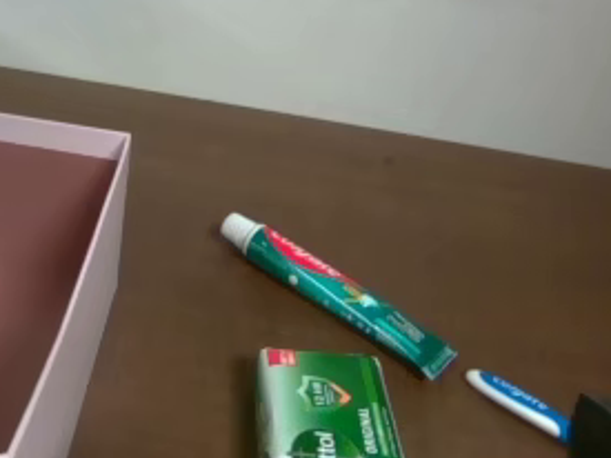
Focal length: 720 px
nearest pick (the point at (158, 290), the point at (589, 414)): point at (589, 414)
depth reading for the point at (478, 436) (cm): 35.6
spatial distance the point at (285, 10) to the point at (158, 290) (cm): 29.2
